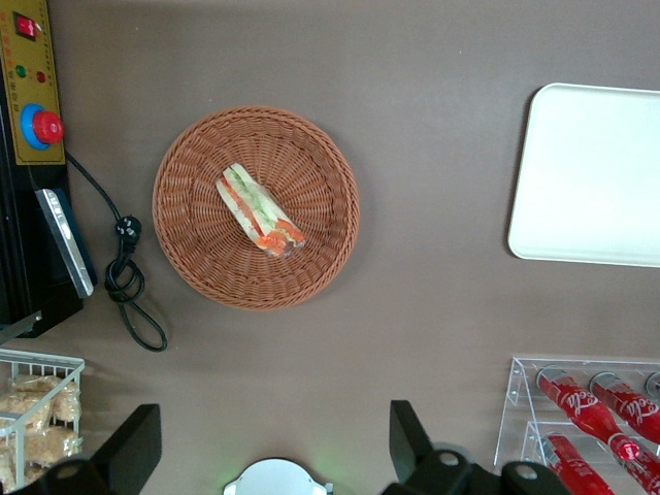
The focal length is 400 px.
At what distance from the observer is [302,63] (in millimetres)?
580

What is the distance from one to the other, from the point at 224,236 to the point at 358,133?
10.13 inches

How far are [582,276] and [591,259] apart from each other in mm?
32

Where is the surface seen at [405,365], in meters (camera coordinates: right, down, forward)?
(0.125, 0.193, 0.683)

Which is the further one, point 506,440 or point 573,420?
point 506,440

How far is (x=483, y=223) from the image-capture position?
634 millimetres

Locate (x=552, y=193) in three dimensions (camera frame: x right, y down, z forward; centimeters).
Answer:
(34.4, -9.3, 62.4)

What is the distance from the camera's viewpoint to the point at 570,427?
711 mm

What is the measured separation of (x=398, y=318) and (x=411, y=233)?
0.470ft

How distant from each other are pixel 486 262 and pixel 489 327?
113mm

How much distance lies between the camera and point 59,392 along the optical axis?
0.64 metres

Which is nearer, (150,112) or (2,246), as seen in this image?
(2,246)

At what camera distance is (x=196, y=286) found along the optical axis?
58.1 centimetres

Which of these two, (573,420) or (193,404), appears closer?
(573,420)

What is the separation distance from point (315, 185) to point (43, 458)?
618 mm

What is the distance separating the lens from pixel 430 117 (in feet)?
1.96

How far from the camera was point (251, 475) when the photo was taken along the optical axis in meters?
0.72

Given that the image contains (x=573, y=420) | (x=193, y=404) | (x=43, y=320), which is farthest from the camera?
(x=193, y=404)

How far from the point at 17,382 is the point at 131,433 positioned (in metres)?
0.72

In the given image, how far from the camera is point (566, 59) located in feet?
1.92

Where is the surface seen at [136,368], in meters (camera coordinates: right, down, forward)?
(-0.334, 0.197, 0.676)

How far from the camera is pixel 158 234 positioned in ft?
1.88

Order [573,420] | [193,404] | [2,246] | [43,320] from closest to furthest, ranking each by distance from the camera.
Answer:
[2,246] → [43,320] → [573,420] → [193,404]
